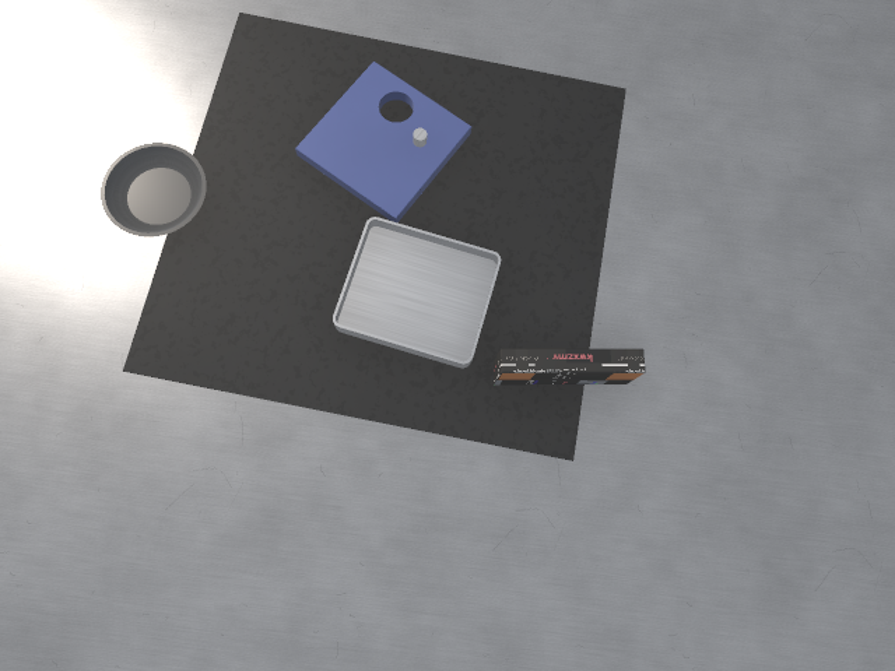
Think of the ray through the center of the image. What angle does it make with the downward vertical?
15 degrees
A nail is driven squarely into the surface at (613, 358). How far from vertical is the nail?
0 degrees
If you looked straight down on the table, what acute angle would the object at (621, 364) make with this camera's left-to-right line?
1 degree
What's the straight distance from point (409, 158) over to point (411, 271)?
9 centimeters
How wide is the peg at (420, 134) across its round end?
1 centimeter
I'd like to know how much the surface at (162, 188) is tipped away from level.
0 degrees
